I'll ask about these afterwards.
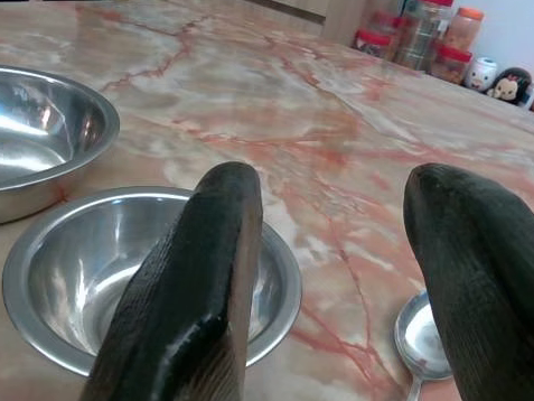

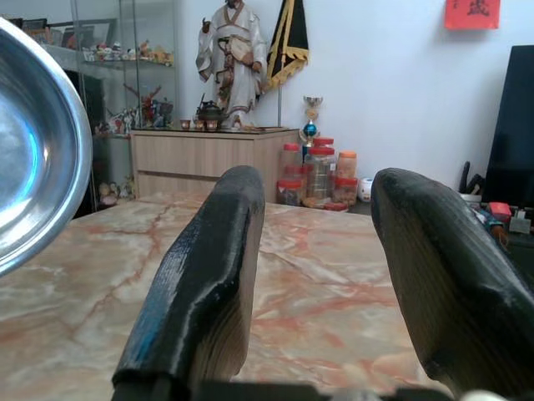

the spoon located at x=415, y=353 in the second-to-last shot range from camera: 216 mm.
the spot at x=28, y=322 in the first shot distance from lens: 154 mm.
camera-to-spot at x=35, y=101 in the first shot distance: 310 mm.
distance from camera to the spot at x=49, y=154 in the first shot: 305 mm.
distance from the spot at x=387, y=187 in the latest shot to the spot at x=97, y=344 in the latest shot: 361 mm.
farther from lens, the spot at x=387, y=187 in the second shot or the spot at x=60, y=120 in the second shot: The spot at x=60, y=120 in the second shot.
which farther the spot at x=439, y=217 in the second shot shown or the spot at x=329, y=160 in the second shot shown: The spot at x=329, y=160 in the second shot shown.
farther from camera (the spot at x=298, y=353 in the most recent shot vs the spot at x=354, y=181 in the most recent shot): The spot at x=354, y=181 in the most recent shot.
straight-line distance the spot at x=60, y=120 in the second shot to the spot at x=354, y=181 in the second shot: 1304 mm.
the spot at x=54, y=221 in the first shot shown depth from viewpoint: 198 mm.
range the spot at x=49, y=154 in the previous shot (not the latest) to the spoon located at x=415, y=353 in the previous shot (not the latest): 257 mm.
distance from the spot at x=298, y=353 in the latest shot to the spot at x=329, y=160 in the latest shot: 1098 mm.
